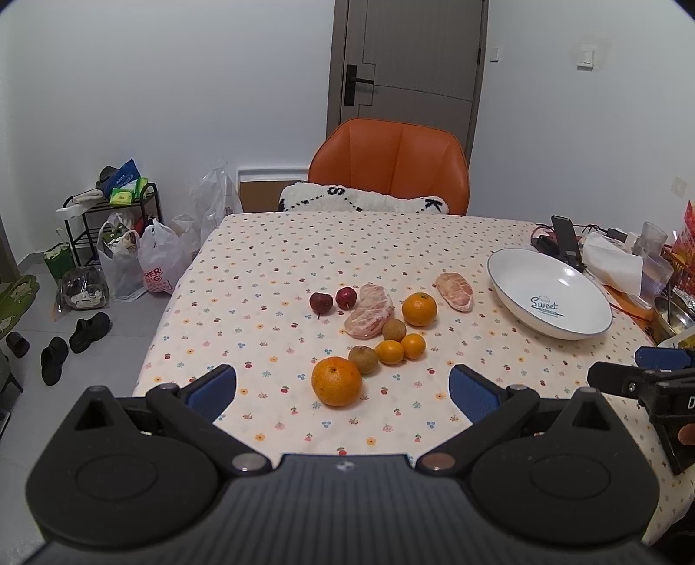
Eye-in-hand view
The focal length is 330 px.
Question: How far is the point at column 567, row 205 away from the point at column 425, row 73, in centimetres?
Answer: 104.6cm.

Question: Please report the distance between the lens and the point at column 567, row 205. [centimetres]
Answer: 105.0cm.

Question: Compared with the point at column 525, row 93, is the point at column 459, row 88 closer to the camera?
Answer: Nope.

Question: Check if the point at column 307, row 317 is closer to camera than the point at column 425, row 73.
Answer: Yep.

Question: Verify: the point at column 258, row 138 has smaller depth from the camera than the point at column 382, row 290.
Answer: Nope.

